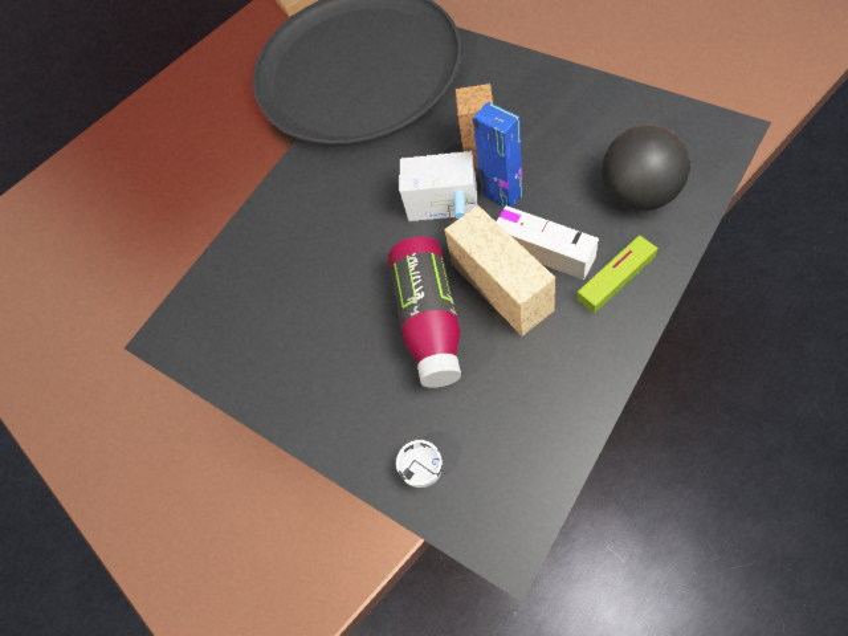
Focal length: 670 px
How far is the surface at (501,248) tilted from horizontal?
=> 0°.
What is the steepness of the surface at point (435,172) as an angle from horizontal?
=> 0°.
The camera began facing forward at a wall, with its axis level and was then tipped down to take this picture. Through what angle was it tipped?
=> 62°.
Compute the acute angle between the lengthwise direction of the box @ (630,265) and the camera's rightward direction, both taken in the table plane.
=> 41°.
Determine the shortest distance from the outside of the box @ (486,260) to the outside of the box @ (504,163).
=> 3.8 centimetres.
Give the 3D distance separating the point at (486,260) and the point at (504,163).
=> 8.4 centimetres.
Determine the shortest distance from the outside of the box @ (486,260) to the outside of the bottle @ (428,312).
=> 0.6 centimetres.
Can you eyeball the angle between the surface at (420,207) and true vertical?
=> 1°.
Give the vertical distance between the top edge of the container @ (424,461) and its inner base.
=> 1.0 centimetres.
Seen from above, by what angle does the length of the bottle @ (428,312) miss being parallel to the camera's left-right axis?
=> 80°.
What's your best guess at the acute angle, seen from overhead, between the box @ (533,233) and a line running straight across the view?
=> 29°.
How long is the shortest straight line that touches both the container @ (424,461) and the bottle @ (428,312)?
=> 4.1 centimetres.
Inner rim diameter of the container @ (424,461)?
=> 2.9 centimetres.
